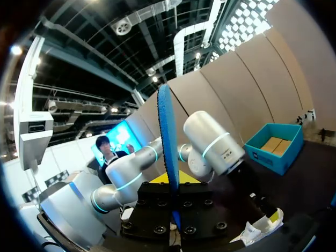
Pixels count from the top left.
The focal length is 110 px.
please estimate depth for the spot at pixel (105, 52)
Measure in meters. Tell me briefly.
The spot at pixel (105, 52) sits 3.18 meters from the camera.
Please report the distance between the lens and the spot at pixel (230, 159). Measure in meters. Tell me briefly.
Relative to the camera, the spot at pixel (230, 159) sits at a depth of 0.22 meters.
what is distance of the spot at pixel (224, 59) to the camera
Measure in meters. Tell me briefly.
Looking through the camera, the spot at pixel (224, 59) is about 1.58 meters away.
